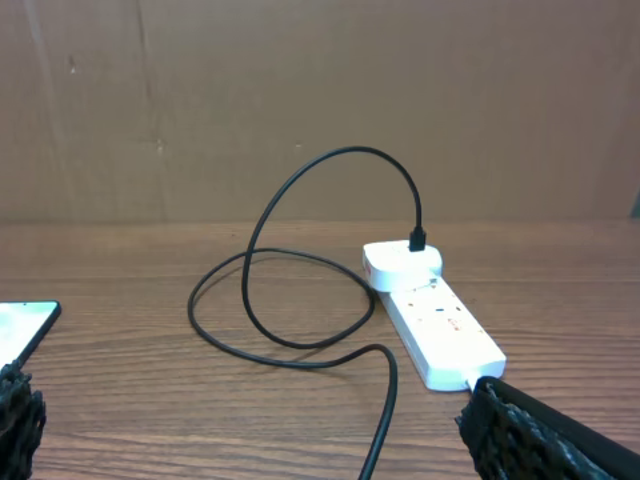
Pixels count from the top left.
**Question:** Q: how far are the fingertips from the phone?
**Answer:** 0.384m

